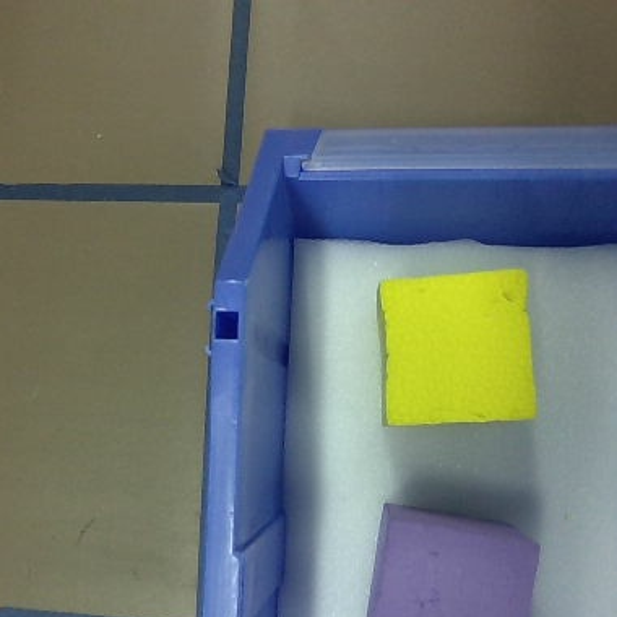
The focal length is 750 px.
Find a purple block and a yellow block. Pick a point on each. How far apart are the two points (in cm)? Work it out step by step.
Purple block: pixel (452, 599), depth ~ 29.1 cm
Yellow block: pixel (460, 348), depth ~ 29.4 cm
Gap across the image ~ 9.8 cm
Depth gap = 29.4 - 29.1 = 0.3 cm
Straight-line distance = sqrt(gap across the image**2 + depth gap**2) = sqrt(9.8**2 + 0.3**2) = 9.8 cm
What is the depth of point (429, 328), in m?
0.296
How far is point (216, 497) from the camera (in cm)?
26.0
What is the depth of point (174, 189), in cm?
41.2
